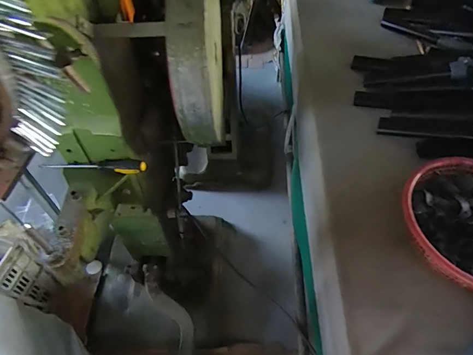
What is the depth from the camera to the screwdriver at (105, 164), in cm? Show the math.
Edges: (40, 166), (147, 166)
Real size across the view ≈ 24.5 cm
Size in the image = 147 − 40 = 107 px
Focal length ≈ 340 px
Distance from the camera = focal length × real size ÷ size in the image = 340 × 24.5 ÷ 107 = 77.9 cm
